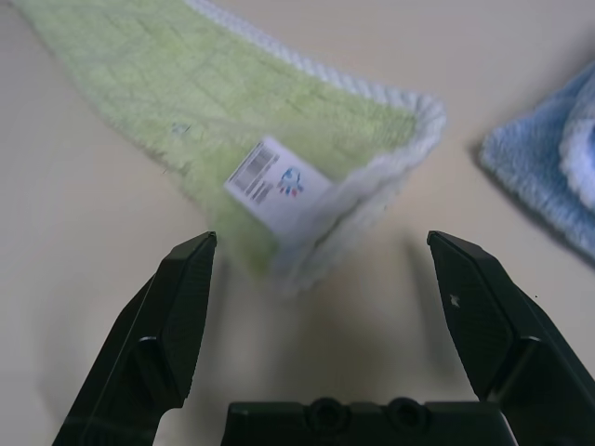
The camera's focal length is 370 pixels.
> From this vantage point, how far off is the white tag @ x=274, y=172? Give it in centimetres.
17.6 cm.
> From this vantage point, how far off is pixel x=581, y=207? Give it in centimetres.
13.9 cm.
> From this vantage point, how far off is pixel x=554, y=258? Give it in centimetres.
15.0 cm.
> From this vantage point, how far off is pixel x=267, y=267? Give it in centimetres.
16.6 cm.
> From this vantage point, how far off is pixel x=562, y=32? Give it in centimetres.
19.6 cm.
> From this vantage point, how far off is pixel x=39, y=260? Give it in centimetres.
19.1 cm.
